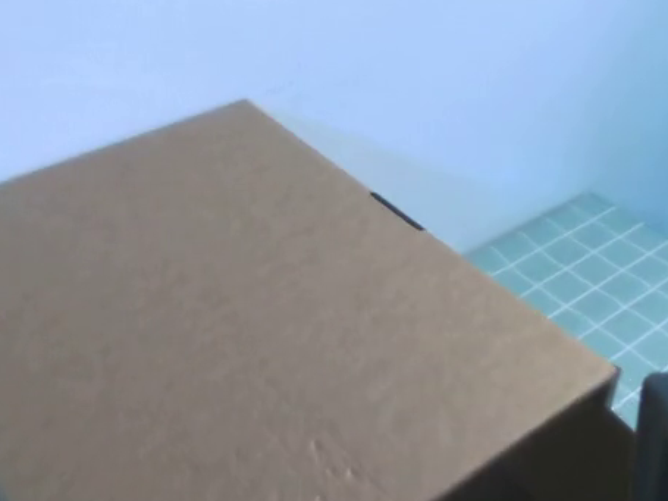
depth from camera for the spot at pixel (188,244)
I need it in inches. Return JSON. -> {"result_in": 18.7}
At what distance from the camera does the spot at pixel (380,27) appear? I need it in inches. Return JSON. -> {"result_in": 24.3}
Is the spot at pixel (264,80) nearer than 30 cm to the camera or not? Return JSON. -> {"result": false}
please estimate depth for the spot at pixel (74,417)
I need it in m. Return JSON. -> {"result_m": 0.387}
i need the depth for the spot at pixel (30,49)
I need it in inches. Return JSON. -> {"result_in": 19.1}
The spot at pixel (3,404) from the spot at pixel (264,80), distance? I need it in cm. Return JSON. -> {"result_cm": 27.7}
